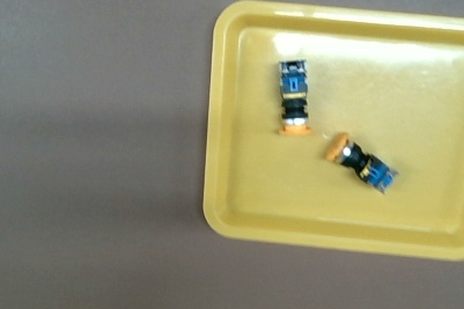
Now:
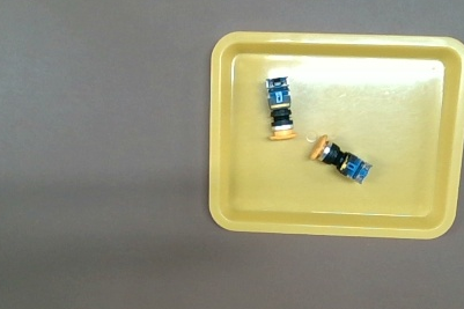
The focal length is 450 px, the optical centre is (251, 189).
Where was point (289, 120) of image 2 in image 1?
[304, 113]
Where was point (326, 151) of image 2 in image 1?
[346, 152]
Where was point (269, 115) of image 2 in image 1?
[279, 104]
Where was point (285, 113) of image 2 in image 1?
[299, 105]
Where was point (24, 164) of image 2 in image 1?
out of view
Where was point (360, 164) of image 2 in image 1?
[384, 171]
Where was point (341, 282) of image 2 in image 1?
[350, 300]
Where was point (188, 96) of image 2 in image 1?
[183, 75]
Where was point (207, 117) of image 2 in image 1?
[206, 102]
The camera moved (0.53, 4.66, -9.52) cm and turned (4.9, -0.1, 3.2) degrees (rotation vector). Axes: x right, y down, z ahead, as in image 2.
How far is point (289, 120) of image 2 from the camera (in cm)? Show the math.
Match in image 1: (304, 113)
Lens distortion: small
Corrected for the turn = (304, 113) rotated by (-4.9, 0.1, -3.2) degrees = (301, 149)
Disparity in y = 149 - 120 = 29 px
Pixels from centre = 149 - 189 = -40 px
Depth = (focal length * move down - pixels from centre * move ahead) / disparity = (450 * 4.66 - (-40) * (-9.52)) / 29 = (2097 - 380.8) / 29 = 1716.2 / 29 = 59.2 cm
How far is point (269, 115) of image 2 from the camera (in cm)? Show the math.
Match in image 1: (279, 104)
Lens distortion: small
Corrected for the turn = (279, 104) rotated by (-4.9, 0.1, -3.2) degrees = (276, 142)
Disparity in y = 142 - 115 = 27 px
Pixels from centre = 142 - 189 = -47 px
Depth = (focal length * move down - pixels from centre * move ahead) / disparity = (450 * 4.66 - (-47) * (-9.52)) / 27 = (2097 - 447.44) / 27 = 1649.56 / 27 = 61.1 cm
